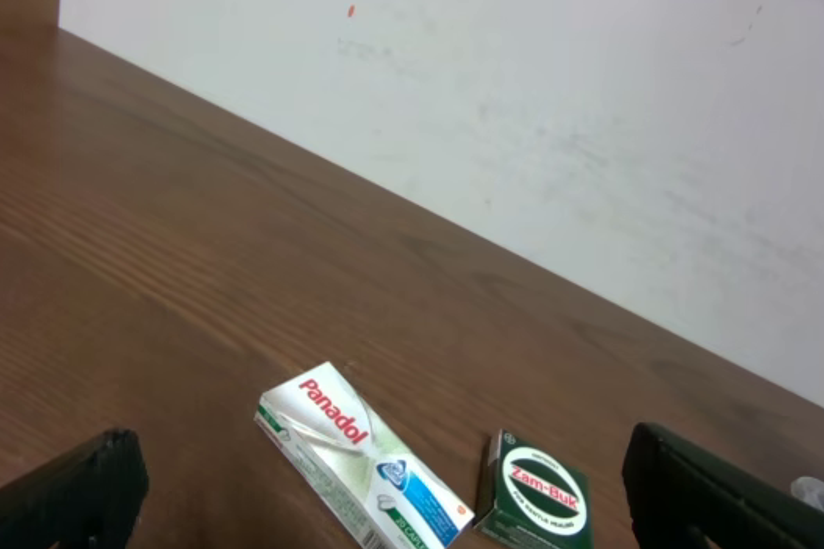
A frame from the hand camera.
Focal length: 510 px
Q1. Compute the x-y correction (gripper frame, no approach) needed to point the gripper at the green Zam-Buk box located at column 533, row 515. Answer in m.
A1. right: 0.090 meters, down: 0.172 meters

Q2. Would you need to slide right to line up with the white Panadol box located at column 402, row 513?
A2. yes

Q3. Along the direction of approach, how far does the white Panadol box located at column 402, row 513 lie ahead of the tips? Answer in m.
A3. roughly 0.098 meters

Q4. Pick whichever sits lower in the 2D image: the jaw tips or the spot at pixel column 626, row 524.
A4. the spot at pixel column 626, row 524

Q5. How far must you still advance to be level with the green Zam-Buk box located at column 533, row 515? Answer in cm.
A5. roughly 12.2 centimeters

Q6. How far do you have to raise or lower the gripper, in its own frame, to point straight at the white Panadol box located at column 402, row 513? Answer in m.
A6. down: 0.140 meters

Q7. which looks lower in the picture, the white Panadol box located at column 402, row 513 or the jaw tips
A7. the white Panadol box located at column 402, row 513

